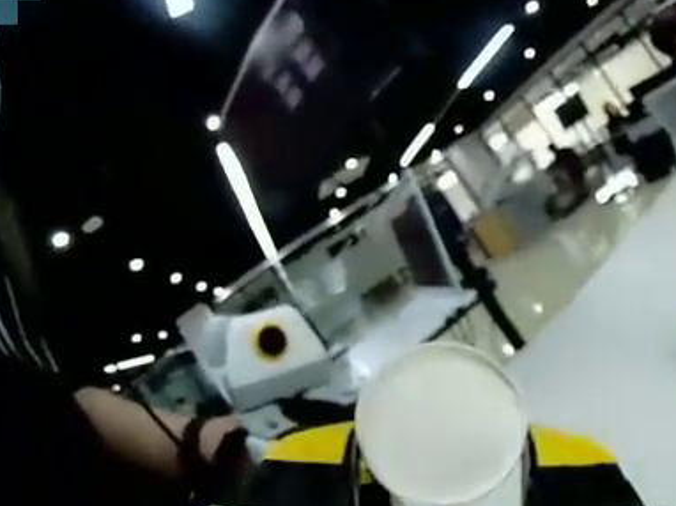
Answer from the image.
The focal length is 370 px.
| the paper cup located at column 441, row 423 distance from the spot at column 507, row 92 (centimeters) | 612 |
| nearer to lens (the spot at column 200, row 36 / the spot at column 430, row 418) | spot at column 430, row 418 |
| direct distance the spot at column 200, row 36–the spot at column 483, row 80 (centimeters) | 454 |
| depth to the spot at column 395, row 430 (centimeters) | 10 |
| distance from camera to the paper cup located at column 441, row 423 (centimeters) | 10 |
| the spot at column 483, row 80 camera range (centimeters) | 522 |
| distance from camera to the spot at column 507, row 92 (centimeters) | 506 |
